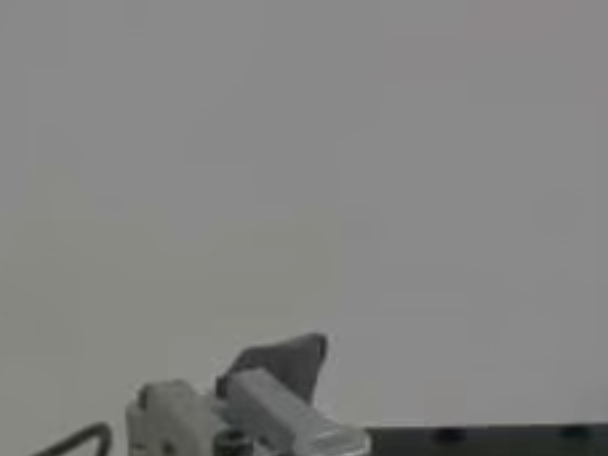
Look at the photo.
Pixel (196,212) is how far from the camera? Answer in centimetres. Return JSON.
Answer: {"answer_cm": 58.8}
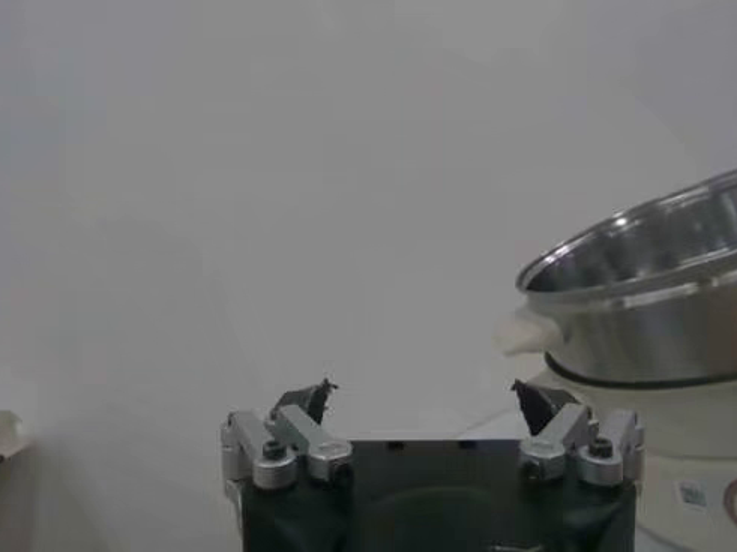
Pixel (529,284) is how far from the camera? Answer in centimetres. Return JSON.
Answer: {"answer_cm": 43.4}
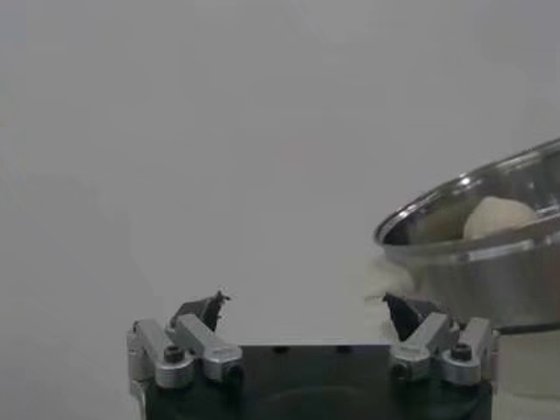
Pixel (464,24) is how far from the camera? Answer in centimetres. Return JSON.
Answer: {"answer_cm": 67.7}
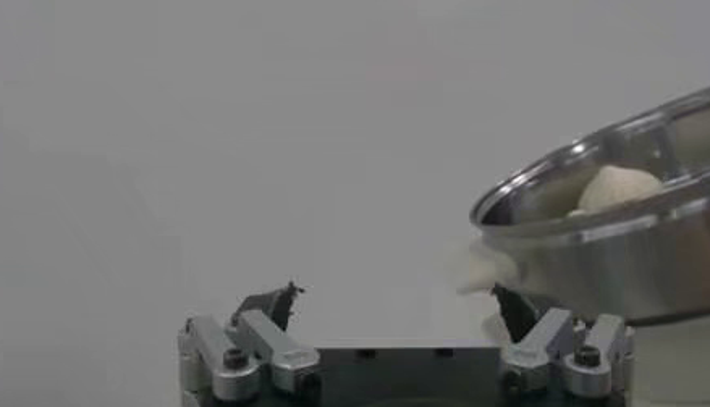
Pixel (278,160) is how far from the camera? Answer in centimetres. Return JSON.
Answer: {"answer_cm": 65.7}
